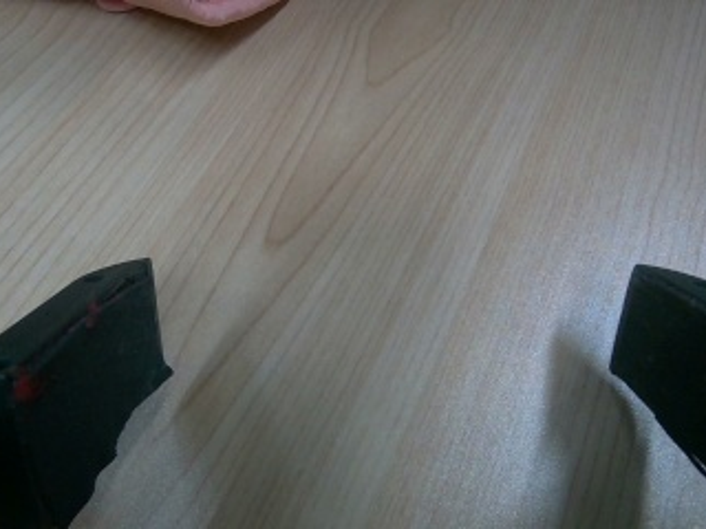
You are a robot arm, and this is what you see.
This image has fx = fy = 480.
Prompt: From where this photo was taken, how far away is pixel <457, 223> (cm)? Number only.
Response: 11.9

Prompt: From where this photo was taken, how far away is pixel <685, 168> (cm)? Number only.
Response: 12.3

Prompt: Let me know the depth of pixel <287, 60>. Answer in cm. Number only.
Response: 14.8

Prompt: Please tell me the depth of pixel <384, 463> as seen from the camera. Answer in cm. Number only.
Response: 9.5

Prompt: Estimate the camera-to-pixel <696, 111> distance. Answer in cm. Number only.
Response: 13.1

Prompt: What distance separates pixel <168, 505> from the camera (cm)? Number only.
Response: 9.3

